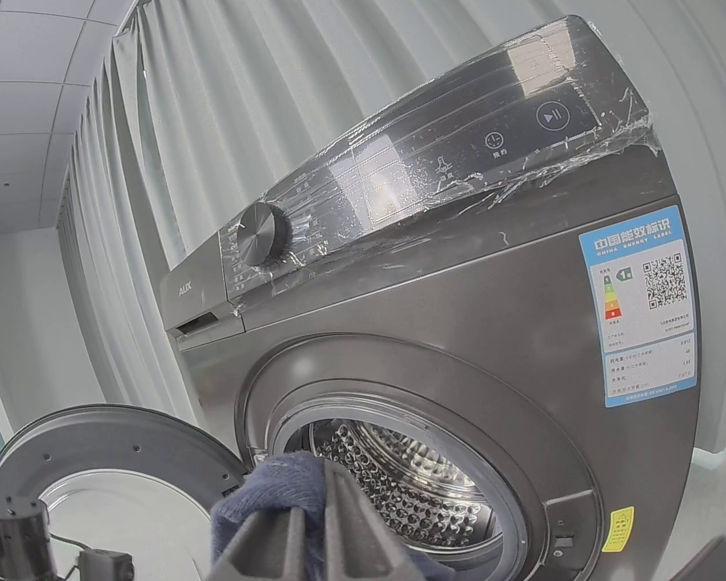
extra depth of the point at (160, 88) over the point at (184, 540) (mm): 818
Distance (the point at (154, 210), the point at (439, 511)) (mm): 1556
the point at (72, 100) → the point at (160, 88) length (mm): 1444
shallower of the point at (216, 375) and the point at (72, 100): point at (216, 375)
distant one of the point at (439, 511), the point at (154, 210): point at (154, 210)
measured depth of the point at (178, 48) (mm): 1010
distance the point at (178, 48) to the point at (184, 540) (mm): 1812
